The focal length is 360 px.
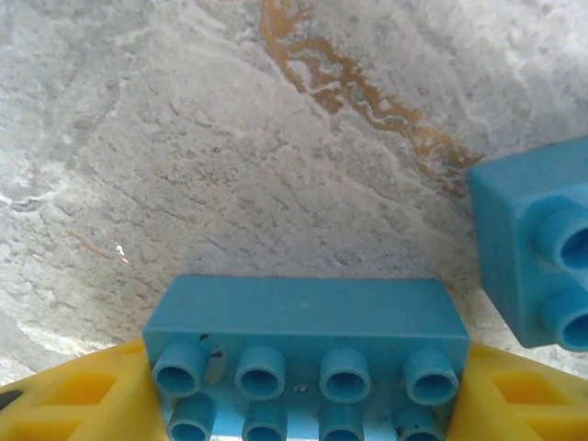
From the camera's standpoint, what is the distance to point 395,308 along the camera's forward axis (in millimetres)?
76

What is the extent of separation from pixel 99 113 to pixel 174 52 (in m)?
0.020

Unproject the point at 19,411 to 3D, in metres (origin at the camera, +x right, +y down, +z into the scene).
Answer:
(-0.045, 0.031, 0.058)

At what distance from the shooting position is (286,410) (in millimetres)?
80

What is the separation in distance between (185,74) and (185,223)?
32 mm

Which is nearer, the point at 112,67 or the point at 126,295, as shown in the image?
the point at 112,67

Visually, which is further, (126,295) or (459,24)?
(126,295)

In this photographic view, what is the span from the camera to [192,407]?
0.078 metres

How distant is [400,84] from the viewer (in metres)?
0.067

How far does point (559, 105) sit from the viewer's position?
66mm

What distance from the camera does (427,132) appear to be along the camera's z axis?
0.229ft

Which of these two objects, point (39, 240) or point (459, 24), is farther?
point (39, 240)

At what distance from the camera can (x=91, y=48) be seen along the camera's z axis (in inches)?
2.64

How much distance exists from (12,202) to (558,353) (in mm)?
138

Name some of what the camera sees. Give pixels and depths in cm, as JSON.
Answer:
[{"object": "blue brick", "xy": [308, 344], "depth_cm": 7.2}]

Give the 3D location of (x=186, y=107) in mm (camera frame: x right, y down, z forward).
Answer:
(-22, -22, 71)

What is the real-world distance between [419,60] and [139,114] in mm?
55

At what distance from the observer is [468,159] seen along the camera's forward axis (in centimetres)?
7.2
